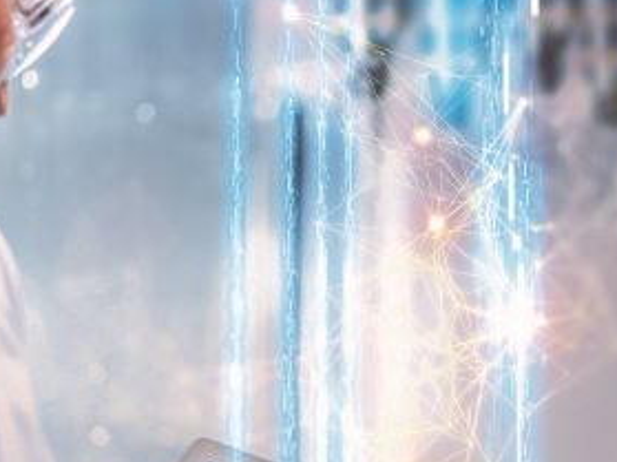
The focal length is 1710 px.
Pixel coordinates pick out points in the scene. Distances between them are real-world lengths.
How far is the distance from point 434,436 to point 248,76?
0.46m

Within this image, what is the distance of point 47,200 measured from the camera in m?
2.03

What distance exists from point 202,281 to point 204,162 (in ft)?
0.45

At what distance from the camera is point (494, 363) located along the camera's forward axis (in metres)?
1.87

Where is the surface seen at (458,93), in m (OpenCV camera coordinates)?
(0.17, -0.15, 1.91)

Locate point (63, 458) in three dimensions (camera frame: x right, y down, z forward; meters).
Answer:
(-0.29, 0.27, 2.00)

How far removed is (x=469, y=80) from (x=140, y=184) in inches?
15.9

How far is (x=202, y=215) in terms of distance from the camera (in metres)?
1.97

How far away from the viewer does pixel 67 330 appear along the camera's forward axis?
2006 millimetres

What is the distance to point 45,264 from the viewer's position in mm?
2015

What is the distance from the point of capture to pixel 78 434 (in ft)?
6.56

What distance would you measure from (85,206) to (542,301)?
0.55 meters

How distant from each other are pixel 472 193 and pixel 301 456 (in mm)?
353

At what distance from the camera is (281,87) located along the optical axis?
1959mm

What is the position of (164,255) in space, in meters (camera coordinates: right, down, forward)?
(-0.17, 0.03, 1.98)

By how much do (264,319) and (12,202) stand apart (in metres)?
0.34

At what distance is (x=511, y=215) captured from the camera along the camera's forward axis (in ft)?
6.16

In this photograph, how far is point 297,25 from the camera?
197cm
